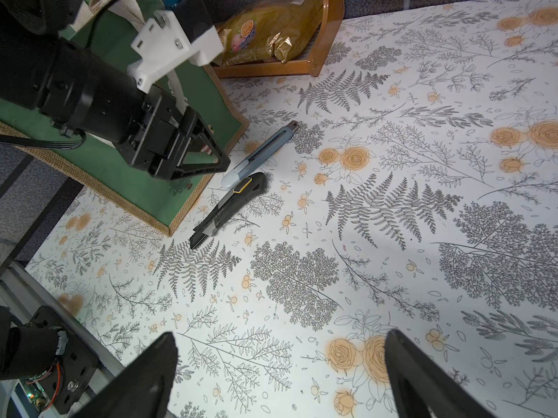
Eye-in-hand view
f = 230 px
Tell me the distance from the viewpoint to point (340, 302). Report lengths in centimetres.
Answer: 26.9cm
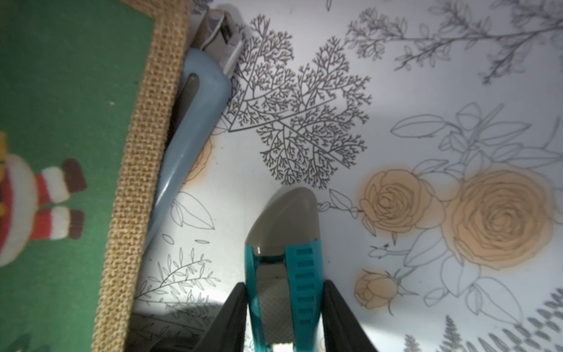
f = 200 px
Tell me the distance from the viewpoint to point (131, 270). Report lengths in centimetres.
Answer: 9.0cm
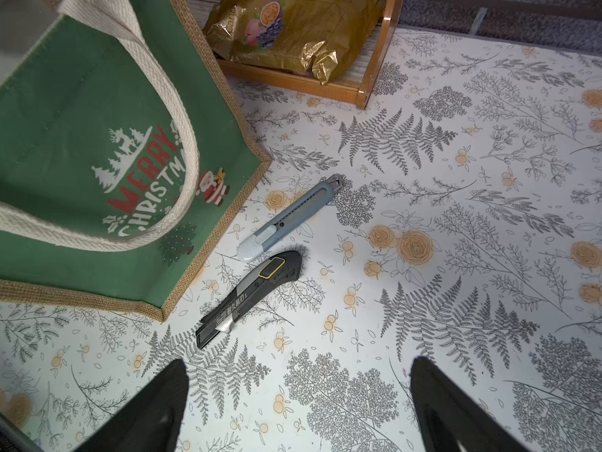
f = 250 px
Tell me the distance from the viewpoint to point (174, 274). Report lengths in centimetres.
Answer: 31.3cm
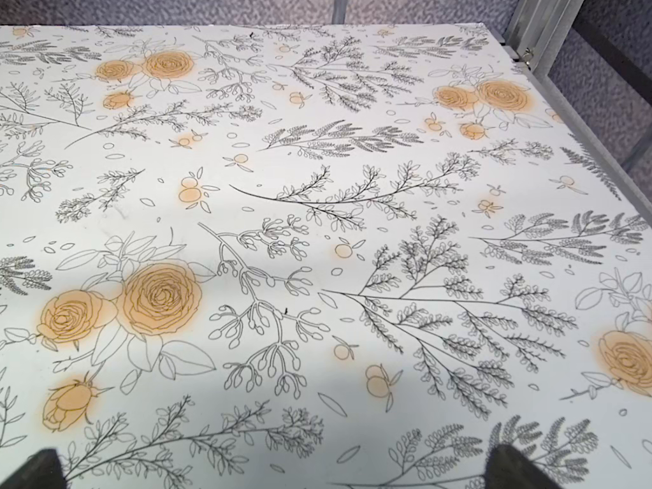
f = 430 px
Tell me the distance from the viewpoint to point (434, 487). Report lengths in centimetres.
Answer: 17.0cm
